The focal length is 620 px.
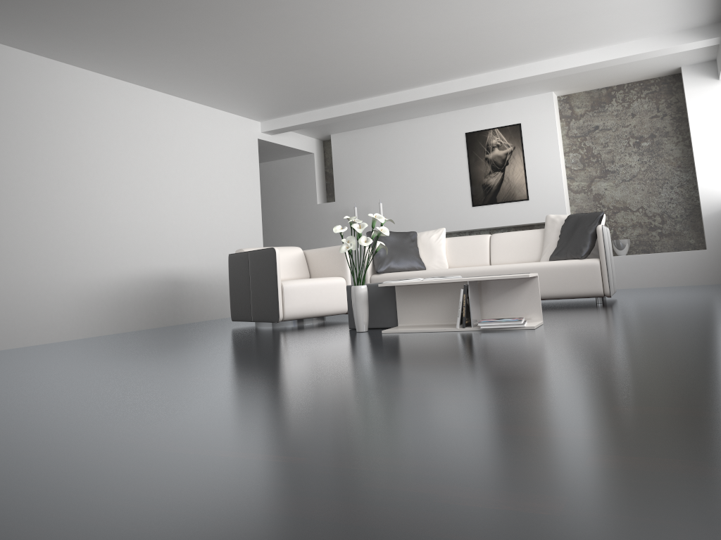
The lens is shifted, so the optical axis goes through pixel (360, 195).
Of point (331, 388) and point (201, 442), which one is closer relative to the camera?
point (201, 442)

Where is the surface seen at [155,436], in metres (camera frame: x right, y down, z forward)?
(-0.54, 0.64, 1.64)

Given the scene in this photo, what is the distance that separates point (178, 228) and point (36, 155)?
1.75 m

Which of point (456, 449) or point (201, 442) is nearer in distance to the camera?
point (456, 449)

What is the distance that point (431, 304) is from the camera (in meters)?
4.16

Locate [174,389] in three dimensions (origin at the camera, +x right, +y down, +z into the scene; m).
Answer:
(-0.71, 0.74, 2.38)

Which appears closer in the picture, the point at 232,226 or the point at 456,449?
the point at 456,449

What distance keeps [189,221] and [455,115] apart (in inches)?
149

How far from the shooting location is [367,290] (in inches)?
174

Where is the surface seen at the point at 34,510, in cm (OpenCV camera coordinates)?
(-59, 58, 113)

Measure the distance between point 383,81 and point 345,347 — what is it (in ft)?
13.6

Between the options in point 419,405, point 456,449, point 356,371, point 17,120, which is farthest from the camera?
point 17,120

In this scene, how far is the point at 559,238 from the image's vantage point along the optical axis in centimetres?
578

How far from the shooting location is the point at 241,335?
15.3 feet

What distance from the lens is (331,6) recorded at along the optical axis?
490 cm

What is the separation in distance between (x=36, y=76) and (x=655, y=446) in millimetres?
5603

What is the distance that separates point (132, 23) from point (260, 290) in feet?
7.87

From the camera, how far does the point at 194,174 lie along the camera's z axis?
277 inches

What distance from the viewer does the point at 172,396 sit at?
7.31 ft

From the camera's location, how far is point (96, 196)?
5.81 metres

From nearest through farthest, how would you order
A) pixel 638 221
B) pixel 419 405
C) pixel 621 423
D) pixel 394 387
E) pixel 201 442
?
1. pixel 621 423
2. pixel 201 442
3. pixel 419 405
4. pixel 394 387
5. pixel 638 221

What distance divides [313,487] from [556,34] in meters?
5.48

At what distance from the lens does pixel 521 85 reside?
7.44m
